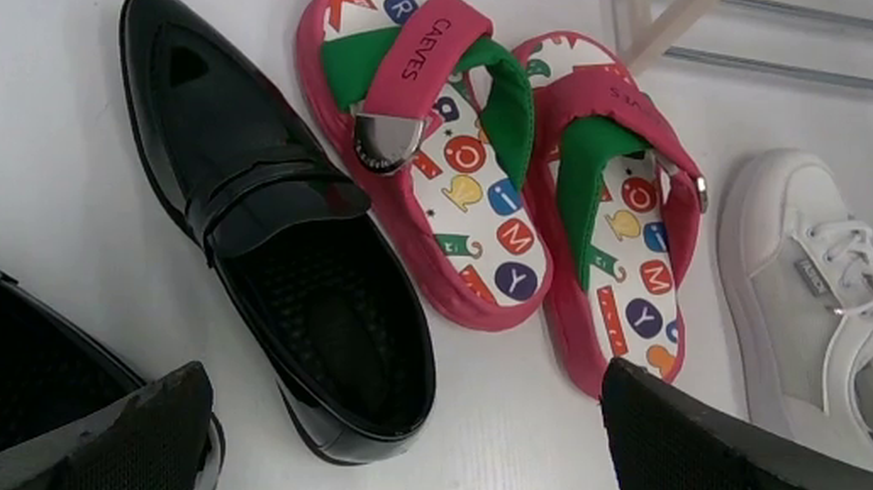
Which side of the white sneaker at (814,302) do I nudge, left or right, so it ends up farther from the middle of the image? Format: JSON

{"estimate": "left"}

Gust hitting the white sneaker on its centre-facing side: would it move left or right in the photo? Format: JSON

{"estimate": "right"}

